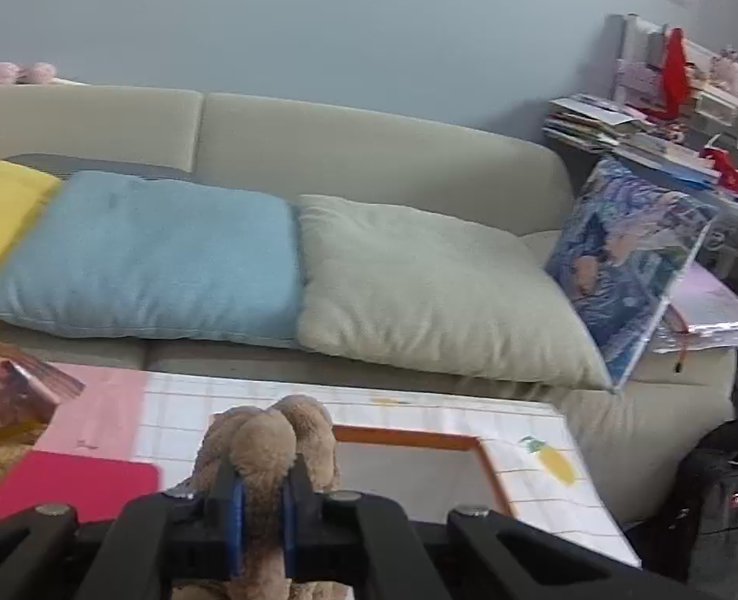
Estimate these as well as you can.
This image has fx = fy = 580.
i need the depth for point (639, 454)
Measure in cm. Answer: About 90 cm from the camera.
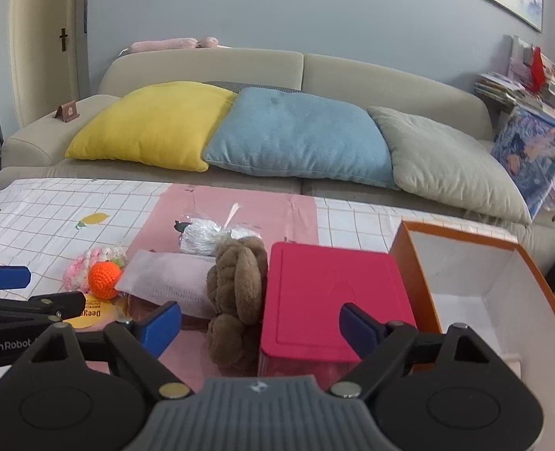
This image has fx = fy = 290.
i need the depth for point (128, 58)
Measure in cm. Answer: About 115 cm from the camera.
